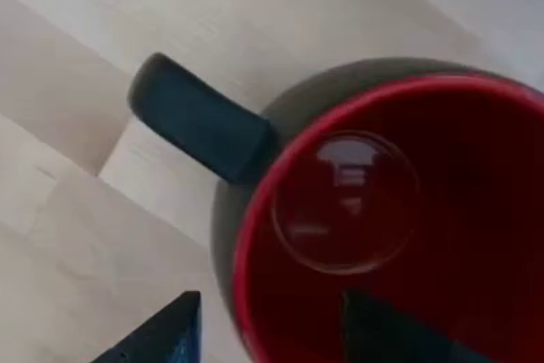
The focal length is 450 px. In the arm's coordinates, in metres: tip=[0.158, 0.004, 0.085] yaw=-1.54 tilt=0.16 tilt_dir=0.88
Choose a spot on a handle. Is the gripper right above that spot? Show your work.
Handle: at (204, 124)
Where the gripper would land: (273, 311)
Offset right in the image ≈ -0.017 m
Offset up in the image ≈ 0.044 m
Image right, in the arm's axes = (cos(yaw), sin(yaw)) = (cos(-1.54), sin(-1.54)) = (0.031, -1.000)
Image up, in the arm's axes = (-sin(yaw), cos(yaw)) = (1.000, 0.031)
Move = offset right · image right + offset up · image up = -0.017 · (0.031, -1.000) + 0.044 · (1.000, 0.031) = (0.043, 0.018) m
New position = tip + move = (0.158, 0.004) + (0.043, 0.018) = (0.201, 0.022) m
Length of the move = √(0.043² + 0.018²) = 0.047 m
Lined up (within 0.02 m)? 0.047 ≥ 0.02, so no
